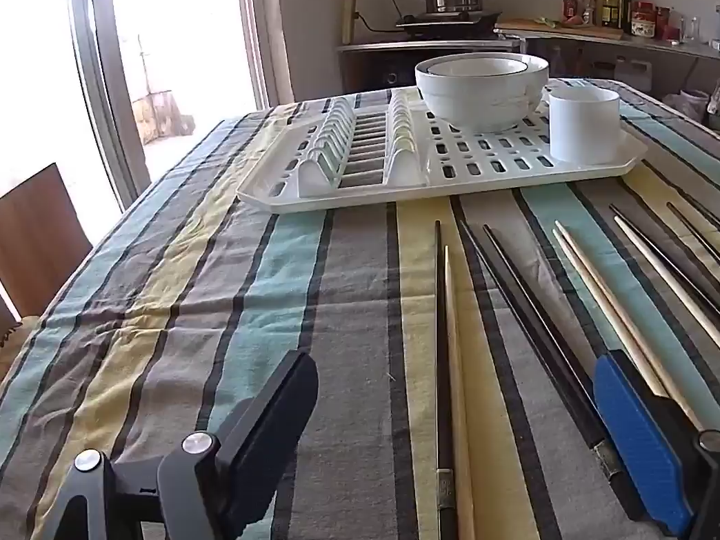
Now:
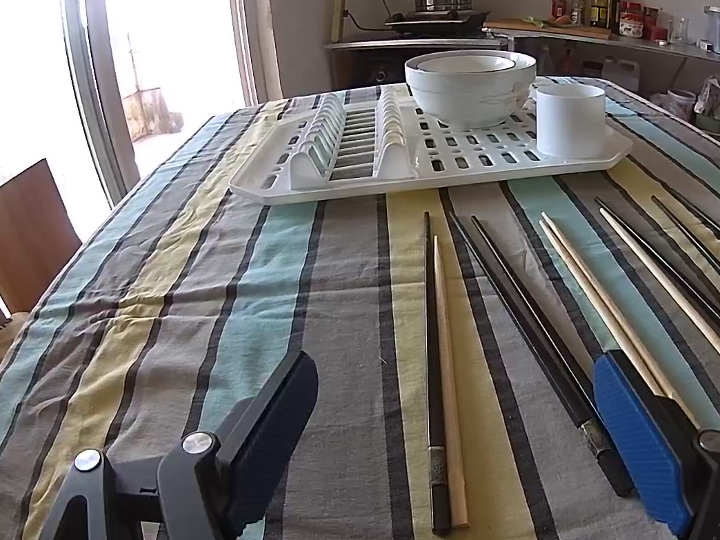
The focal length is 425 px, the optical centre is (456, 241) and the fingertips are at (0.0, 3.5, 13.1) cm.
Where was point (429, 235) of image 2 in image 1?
[440, 245]
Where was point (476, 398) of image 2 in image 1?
[486, 418]
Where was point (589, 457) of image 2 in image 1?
[601, 479]
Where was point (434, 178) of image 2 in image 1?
[445, 185]
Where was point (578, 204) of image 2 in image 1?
[592, 212]
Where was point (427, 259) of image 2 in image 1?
[438, 270]
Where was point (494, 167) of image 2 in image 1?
[506, 173]
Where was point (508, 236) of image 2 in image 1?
[520, 246]
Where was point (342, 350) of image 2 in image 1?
[349, 365]
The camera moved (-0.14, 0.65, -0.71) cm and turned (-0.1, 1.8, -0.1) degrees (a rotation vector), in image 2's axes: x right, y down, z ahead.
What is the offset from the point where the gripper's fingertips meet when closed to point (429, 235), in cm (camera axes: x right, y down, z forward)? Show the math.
Same point in image 1: (440, 245)
Lens distortion: small
Corrected for the turn = (440, 245) rotated by (0.1, -1.8, 0.1) degrees = (427, 244)
Parallax in y = 244 - 235 = 9 px, too small to triangulate
Estimated depth: about 29.9 cm
Right of the camera = (x - centre x) * depth / focal length = (429 - 456) * 29.9 / 425 = -1.9 cm
Down from the camera = (y - centre y) * depth / focal length = (235 - 241) * 29.9 / 425 = -0.4 cm
From the fingertips = (right, down, depth) - fingertips = (-1.9, -0.4, 29.9) - (0.0, 3.5, 13.1) = (-1.9, -3.9, 16.8) cm
Would the fingertips close on that exact spot? no
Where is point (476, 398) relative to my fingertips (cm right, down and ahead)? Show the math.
Same point in image 1: (486, 418)
Lens distortion: too large to triangulate
Estimated depth: about 18.5 cm
Right of the camera: about 0.9 cm
Down from the camera: about 7.2 cm
From the fingertips = (right, down, depth) - fingertips = (0.9, 7.2, 18.5) - (0.0, 3.5, 13.1) = (0.9, 3.7, 5.4) cm
Would the fingertips close on that exact spot? no
